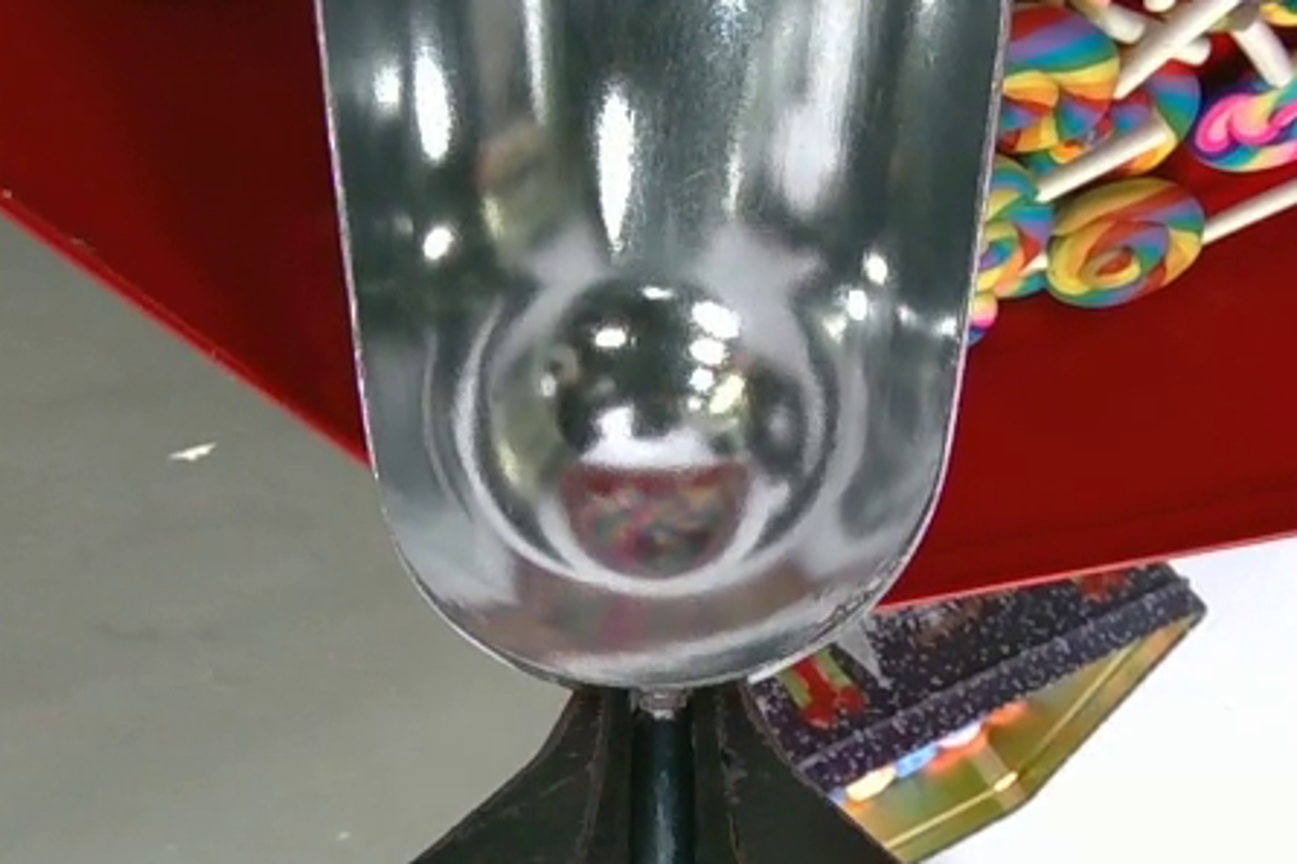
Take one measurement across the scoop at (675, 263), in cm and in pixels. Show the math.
Actual span ≈ 5.9 cm
Edges: (352, 291), (972, 239)
Apparent span = √((972 − 352)² + (291 − 239)²) = 622 px
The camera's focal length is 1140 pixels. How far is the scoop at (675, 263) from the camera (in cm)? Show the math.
Depth = focal length × actual span ÷ apparent span = 1140 × 5.9 ÷ 622 = 10.8 cm
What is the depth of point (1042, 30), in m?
0.13
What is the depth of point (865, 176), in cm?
10.3
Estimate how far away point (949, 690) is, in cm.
34.6
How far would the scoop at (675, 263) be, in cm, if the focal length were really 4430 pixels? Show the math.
Depth = focal length × actual span ÷ apparent span = 4430 × 5.9 ÷ 622 = 42.0 cm
